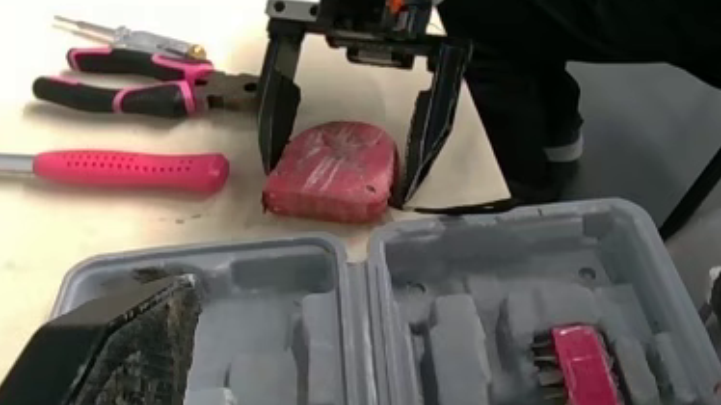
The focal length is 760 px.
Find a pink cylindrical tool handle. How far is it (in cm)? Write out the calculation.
Pixel: (83, 168)
Endpoints: (33, 168), (228, 175)
Size in pixels = sqrt((228 - 33)^2 + (175 - 168)^2) = 195 px
True size ≈ 9.9 cm
Distance = focal length * true size / size in pixels = 760 * 9.9 / 195 = 38.6 cm
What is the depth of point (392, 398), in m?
0.251
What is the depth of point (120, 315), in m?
0.078
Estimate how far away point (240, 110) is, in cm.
40.5
